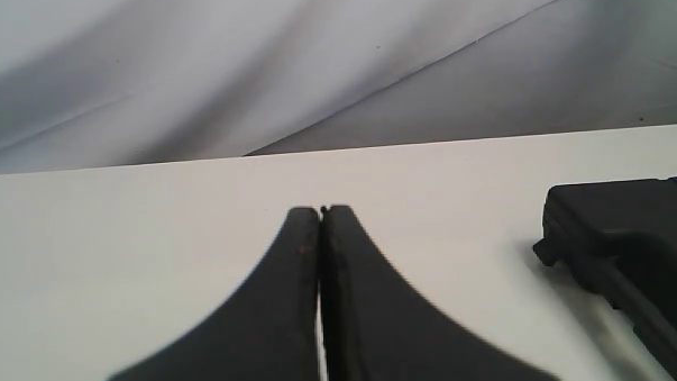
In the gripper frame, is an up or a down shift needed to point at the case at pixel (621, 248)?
down
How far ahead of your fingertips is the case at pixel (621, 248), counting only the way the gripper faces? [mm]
258 millimeters
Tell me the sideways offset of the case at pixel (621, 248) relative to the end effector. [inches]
9.0 inches right
